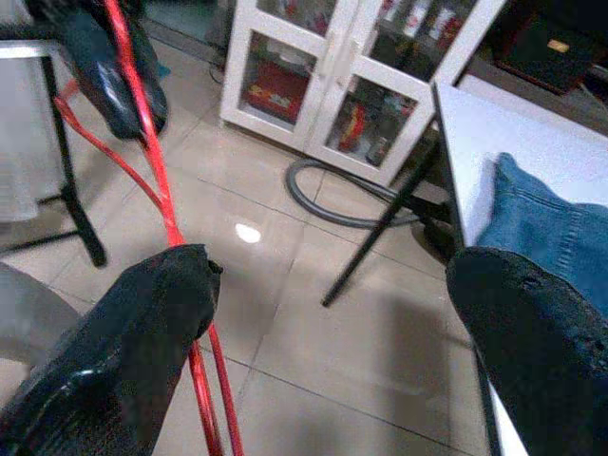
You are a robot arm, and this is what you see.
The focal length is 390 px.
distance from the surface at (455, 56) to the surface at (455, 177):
79.6 cm.
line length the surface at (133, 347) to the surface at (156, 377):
1.0 cm.
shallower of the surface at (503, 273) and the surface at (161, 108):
The surface at (503, 273).
